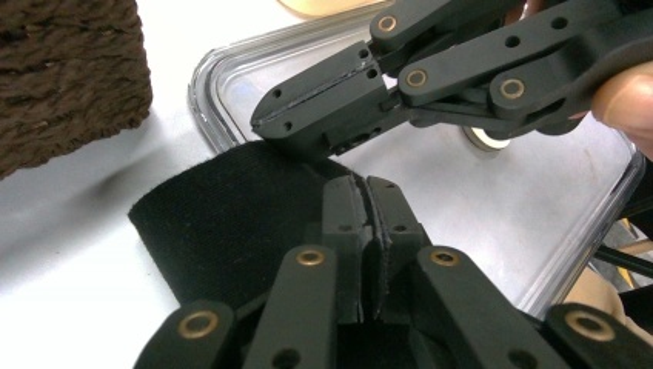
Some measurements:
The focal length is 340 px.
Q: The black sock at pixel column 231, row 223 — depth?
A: 8.8 centimeters
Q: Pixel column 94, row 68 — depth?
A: 9.7 centimeters
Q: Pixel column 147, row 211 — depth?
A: 9.1 centimeters
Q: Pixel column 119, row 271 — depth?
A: 11.4 centimeters
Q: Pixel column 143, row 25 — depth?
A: 14.9 centimeters
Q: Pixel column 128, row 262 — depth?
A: 11.6 centimeters
